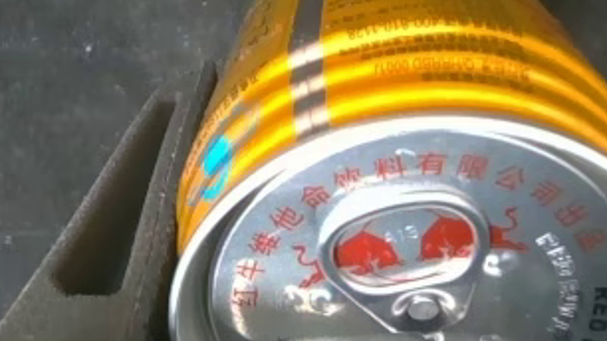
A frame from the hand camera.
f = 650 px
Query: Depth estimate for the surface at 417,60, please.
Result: Approximately 3.0 inches
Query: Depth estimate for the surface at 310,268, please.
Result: Approximately 3.3 inches
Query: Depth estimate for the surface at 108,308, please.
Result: Approximately 3.3 inches
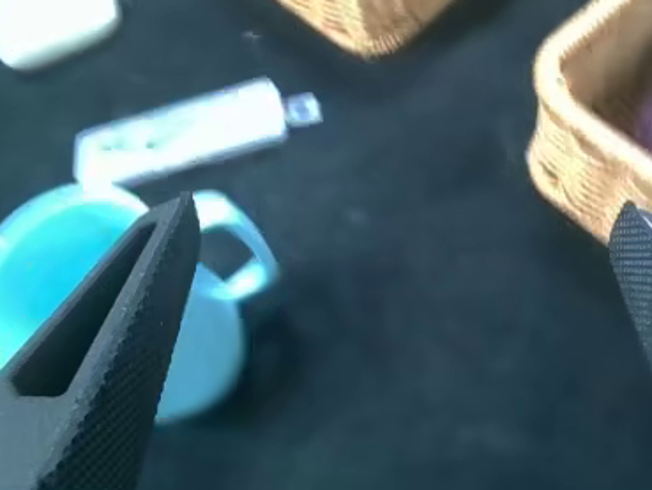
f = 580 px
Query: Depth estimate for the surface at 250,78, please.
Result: Approximately 14.2 inches
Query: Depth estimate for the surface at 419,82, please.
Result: Approximately 12.9 inches
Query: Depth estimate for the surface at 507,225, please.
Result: Approximately 10.9 inches
